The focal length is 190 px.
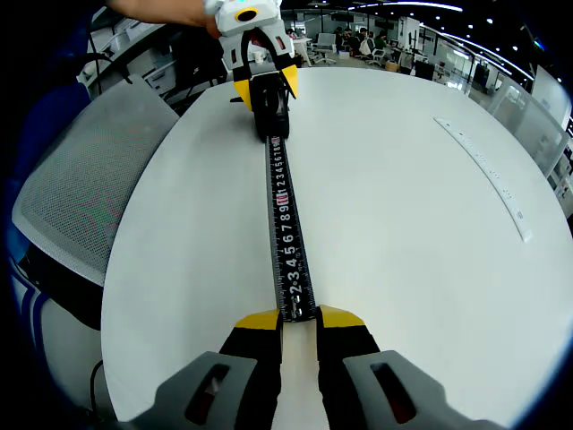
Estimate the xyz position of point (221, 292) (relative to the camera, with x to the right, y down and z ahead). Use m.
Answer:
(-0.059, 0.059, 0.139)

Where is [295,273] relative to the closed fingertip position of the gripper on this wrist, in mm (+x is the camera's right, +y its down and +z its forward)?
(-3, -26, -2)

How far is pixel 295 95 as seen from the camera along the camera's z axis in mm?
212

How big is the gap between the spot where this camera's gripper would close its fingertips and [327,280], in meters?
0.029

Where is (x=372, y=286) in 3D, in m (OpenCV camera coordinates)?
(0.061, 0.051, 0.132)

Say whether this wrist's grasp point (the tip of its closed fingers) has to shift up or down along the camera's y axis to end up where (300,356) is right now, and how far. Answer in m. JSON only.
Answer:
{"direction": "down", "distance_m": 0.034}

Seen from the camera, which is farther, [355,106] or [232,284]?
[355,106]

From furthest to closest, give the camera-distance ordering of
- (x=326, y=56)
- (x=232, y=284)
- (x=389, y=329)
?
1. (x=326, y=56)
2. (x=232, y=284)
3. (x=389, y=329)

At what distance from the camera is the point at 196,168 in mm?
230

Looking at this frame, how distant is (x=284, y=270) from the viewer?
125mm

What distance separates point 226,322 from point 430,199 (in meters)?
0.230

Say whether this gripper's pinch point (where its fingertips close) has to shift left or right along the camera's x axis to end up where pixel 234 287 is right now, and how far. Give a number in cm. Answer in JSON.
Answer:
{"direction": "left", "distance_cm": 5.2}

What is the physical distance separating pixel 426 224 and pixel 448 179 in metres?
0.096

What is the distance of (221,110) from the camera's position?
34.1 centimetres

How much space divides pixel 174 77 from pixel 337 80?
1286 millimetres

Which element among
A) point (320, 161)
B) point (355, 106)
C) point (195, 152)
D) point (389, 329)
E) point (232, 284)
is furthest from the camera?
point (355, 106)

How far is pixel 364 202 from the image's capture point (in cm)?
17.5

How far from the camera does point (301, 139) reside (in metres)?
0.239

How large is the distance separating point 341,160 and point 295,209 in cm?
9.6

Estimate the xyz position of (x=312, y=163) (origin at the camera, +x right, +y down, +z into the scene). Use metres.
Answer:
(0.021, -0.064, 0.210)

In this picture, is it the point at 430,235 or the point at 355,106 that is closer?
the point at 430,235

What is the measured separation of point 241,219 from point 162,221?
0.105 meters

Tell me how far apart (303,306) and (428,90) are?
2.330ft

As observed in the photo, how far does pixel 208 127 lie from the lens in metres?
0.301

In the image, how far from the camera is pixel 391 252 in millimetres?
145

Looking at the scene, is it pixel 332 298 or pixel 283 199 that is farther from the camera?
pixel 283 199

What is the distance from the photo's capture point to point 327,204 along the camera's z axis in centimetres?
17.7
